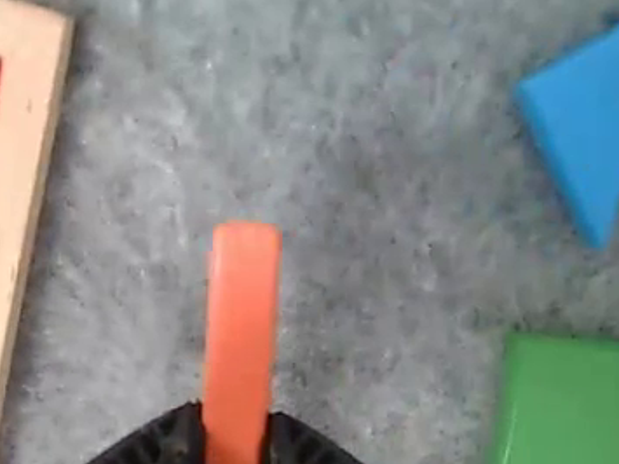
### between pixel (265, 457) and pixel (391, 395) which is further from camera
pixel (391, 395)

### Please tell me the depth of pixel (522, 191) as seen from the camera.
about 6.2in

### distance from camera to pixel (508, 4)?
about 6.0in

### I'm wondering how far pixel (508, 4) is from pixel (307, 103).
about 1.6in

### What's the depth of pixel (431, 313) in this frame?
about 6.3in

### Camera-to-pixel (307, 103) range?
about 6.0in

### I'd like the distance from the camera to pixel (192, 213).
about 6.1in

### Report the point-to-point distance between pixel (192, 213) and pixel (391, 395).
about 2.2in

